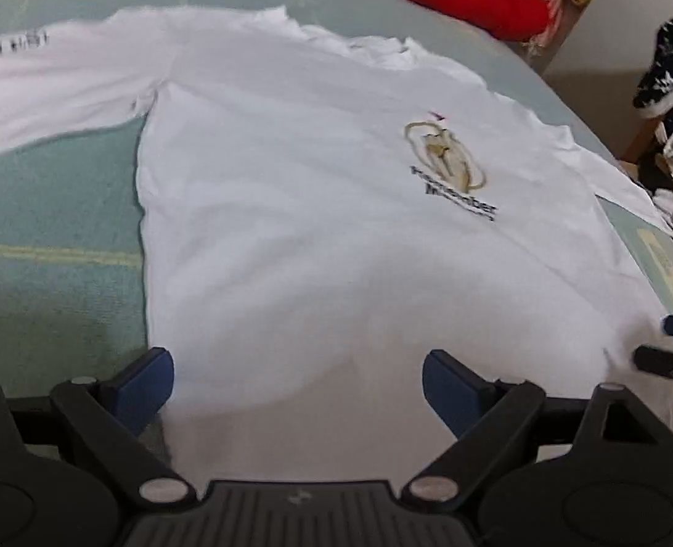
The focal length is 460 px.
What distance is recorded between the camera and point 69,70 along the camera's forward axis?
0.238 metres

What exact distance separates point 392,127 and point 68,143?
0.233 m

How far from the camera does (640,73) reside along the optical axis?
138.4 centimetres

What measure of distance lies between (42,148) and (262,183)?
120mm

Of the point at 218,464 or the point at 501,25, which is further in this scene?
the point at 501,25

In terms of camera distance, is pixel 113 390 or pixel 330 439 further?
pixel 330 439

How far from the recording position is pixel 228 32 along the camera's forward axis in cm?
34.8

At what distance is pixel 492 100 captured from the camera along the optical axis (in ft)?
1.664

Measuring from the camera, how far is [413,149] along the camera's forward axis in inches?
13.00

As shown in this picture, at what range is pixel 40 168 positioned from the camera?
0.187m

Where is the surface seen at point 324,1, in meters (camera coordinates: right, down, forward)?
(-0.010, -0.358, 0.533)

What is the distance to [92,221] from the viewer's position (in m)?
0.183

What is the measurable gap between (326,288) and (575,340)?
18.2 centimetres

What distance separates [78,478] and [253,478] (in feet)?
0.324

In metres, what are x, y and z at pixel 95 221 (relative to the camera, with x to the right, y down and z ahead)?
(-0.107, -0.022, 0.184)

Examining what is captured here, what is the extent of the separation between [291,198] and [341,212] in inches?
1.13

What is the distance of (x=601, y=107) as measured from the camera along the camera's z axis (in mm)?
1569

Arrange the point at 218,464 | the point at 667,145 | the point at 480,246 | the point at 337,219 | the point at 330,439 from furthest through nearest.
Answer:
the point at 667,145
the point at 480,246
the point at 337,219
the point at 330,439
the point at 218,464

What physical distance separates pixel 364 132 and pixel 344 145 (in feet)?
0.104

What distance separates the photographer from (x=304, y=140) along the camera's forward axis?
11.07 inches

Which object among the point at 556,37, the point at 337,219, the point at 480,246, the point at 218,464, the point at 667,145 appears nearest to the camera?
the point at 218,464

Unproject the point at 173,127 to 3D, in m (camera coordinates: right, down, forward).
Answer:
(-0.091, -0.081, 0.238)
